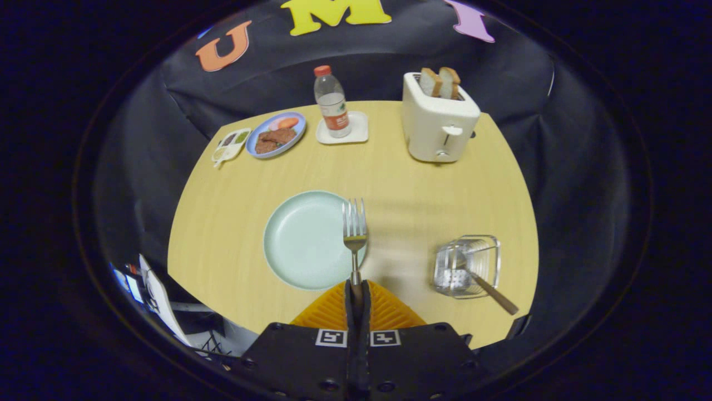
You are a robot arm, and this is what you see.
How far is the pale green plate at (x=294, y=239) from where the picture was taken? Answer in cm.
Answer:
Approximately 32.6 cm.
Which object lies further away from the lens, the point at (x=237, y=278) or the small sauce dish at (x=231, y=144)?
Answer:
The small sauce dish at (x=231, y=144).
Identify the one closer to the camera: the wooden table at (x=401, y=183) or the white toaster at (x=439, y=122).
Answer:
The white toaster.
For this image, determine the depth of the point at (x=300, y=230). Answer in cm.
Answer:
Approximately 33.3 cm.
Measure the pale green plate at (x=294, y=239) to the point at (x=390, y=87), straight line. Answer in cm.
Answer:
Approximately 64.8 cm.
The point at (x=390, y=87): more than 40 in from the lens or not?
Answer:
No.
